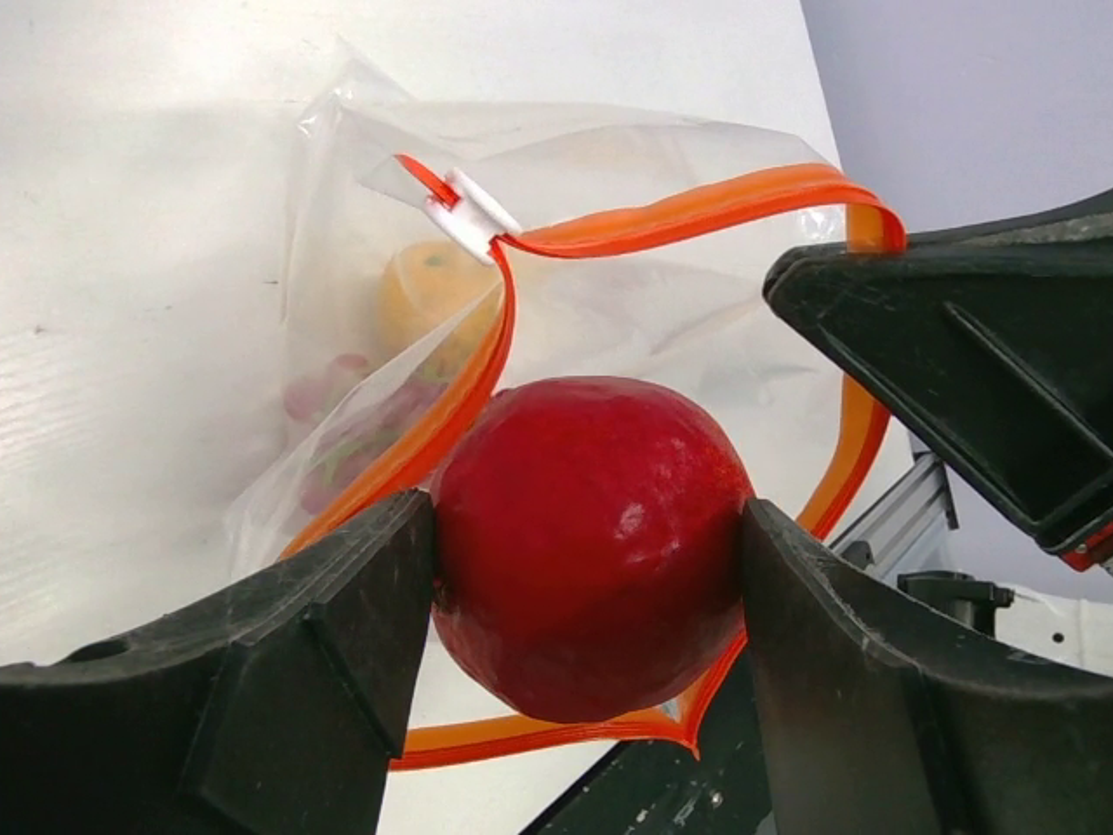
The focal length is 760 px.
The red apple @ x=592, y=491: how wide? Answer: approx. 5.3 centimetres
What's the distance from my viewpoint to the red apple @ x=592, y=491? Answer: approx. 12.7 centimetres
